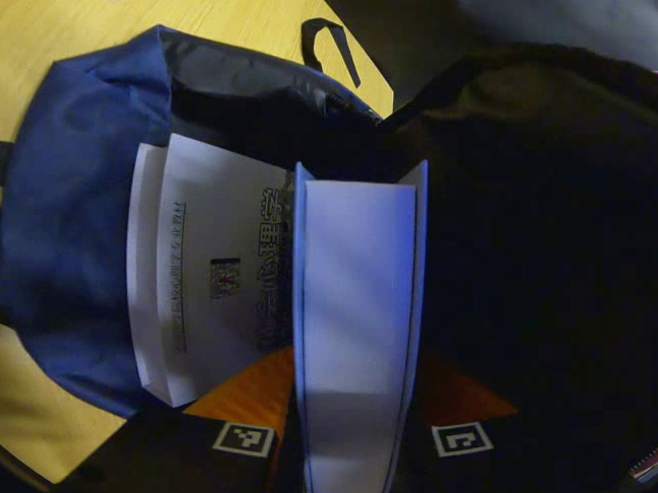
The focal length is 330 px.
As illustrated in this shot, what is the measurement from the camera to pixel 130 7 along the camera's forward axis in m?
0.135

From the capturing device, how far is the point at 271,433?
7.6cm

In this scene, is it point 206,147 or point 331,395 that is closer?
point 331,395

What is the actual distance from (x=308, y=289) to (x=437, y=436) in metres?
0.064

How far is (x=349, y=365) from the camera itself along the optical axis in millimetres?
102

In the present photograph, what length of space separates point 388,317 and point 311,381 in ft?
0.124

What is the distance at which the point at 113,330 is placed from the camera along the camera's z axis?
6.06 inches

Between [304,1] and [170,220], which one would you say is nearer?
[170,220]

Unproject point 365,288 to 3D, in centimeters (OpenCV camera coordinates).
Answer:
(1.1, 1.5, 9.9)

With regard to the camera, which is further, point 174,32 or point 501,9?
point 501,9

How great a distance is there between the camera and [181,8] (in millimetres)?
172

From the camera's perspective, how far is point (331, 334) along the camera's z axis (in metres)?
0.101

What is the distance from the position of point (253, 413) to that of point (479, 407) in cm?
7.4

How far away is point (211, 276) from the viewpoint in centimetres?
16.3

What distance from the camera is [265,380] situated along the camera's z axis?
0.117 m

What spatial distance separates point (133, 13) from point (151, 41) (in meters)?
0.059

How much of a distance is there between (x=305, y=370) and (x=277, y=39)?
1.145 ft

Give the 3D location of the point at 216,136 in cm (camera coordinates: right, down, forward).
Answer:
(-8.0, -8.4, 20.5)

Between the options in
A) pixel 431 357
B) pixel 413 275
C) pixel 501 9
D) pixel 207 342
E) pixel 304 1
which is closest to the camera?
pixel 413 275

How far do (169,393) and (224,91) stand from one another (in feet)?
0.689

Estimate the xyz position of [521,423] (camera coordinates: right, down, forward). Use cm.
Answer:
(5.2, 6.0, 6.8)

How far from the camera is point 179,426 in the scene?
7.2 cm

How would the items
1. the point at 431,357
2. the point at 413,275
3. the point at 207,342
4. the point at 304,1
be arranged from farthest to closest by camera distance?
the point at 304,1
the point at 207,342
the point at 431,357
the point at 413,275
